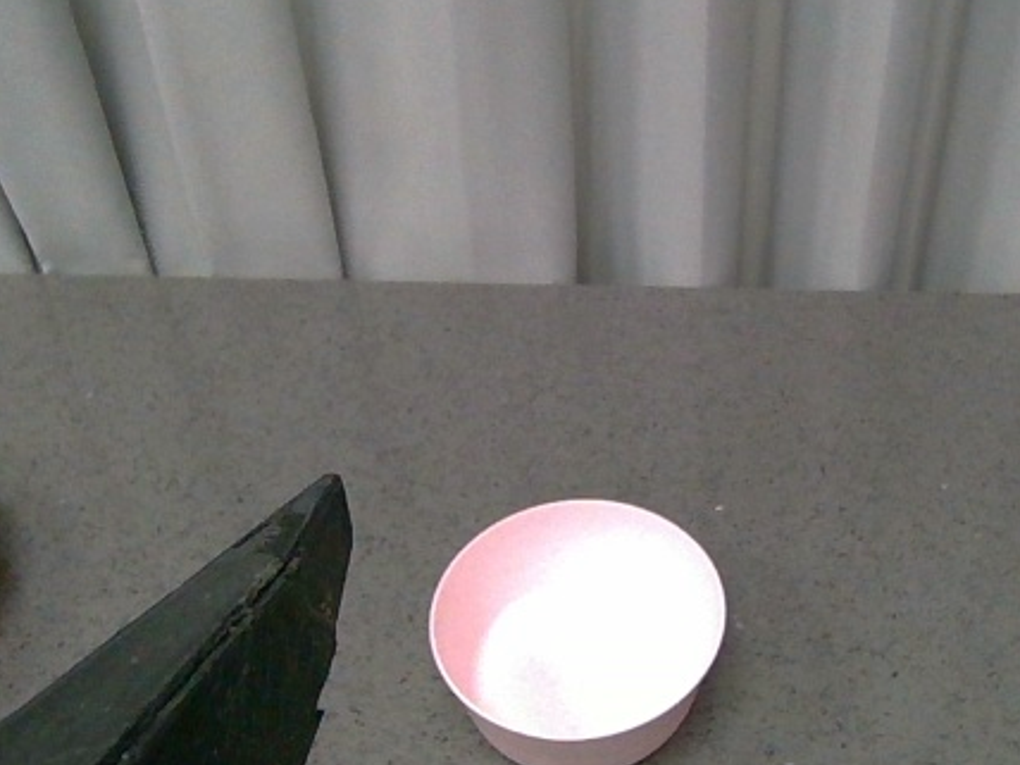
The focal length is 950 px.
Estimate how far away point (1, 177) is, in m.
0.66
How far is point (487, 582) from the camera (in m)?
0.43
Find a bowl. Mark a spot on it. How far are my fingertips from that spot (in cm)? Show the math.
Where the fingertips would meet: pixel (717, 498), depth ≈ 10.0 cm
Bowl: pixel (580, 613), depth ≈ 43.9 cm
Forward = object depth − fingertip depth = 43.9 − 10.0 = 33.9 cm
Right of the fingertips ≈ -3.7 cm
Down from the fingertips ≈ 13.0 cm
Straight-line distance = √(forward² + right² + down²) = √(33.9² + (-3.7)² + 13.0²) = 36.5 cm
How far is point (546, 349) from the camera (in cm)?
64.2
